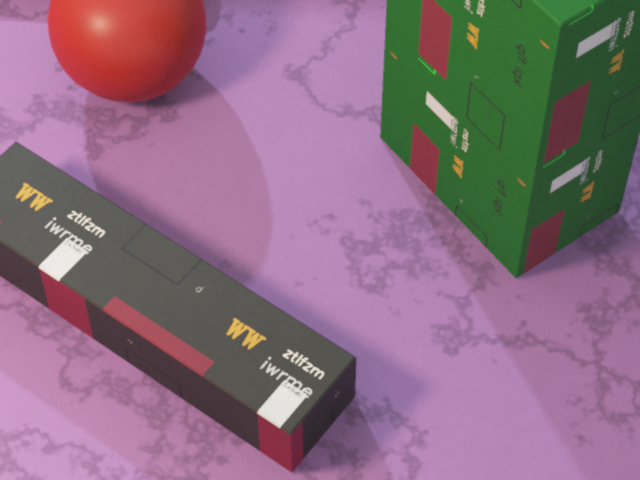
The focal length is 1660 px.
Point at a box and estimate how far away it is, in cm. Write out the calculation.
Pixel: (169, 311)
Edge pixels: (122, 358), (192, 253)
Apparent size = sqrt((192 - 122)**2 + (358 - 253)**2) = 126 px
Real size ~ 5.6 cm
Depth = focal length * real size / apparent size = 1660 * 5.6 / 126 = 73.8 cm
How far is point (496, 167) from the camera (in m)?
0.715
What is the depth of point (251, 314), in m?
0.704
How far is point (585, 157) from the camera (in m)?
0.710
